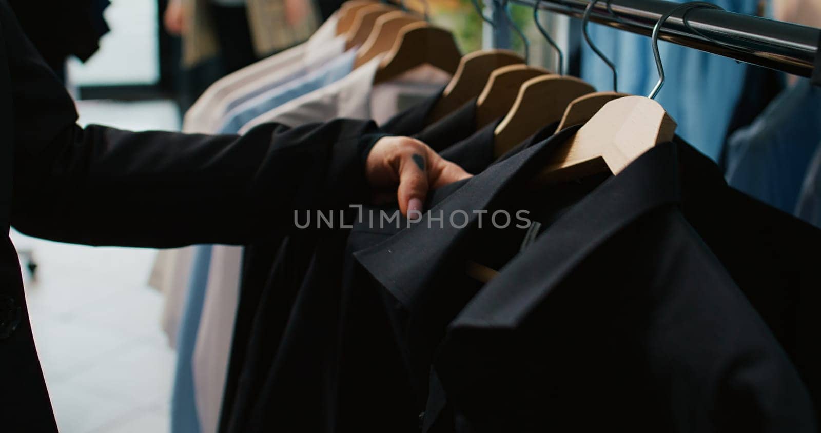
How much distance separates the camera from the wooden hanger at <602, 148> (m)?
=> That's 0.932 m.
